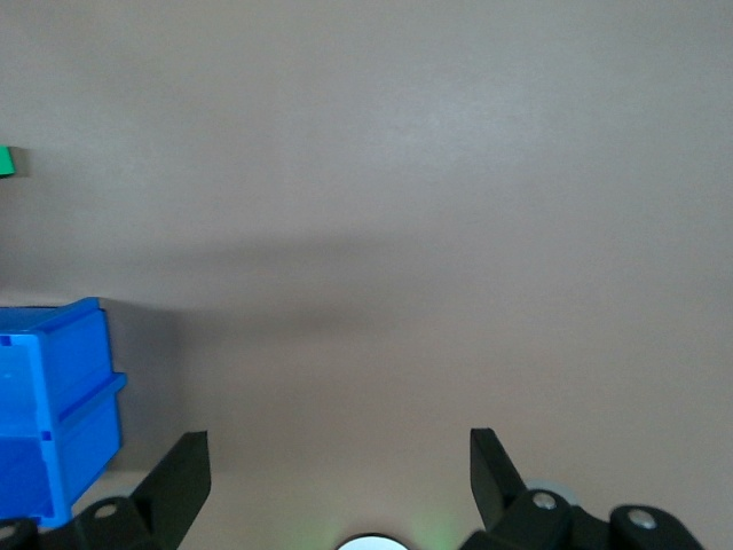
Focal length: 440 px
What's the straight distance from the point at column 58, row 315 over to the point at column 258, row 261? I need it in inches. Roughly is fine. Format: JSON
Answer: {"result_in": 10}
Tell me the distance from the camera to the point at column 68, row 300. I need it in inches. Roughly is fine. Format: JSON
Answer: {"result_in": 25}
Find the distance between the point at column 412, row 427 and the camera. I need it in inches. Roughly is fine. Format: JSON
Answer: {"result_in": 25}
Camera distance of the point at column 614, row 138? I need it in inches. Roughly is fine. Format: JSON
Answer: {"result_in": 21}
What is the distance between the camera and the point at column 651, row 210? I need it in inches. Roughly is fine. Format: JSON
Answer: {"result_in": 22}
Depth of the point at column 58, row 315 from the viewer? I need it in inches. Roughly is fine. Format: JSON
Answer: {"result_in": 21}
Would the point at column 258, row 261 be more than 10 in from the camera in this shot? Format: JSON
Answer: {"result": true}
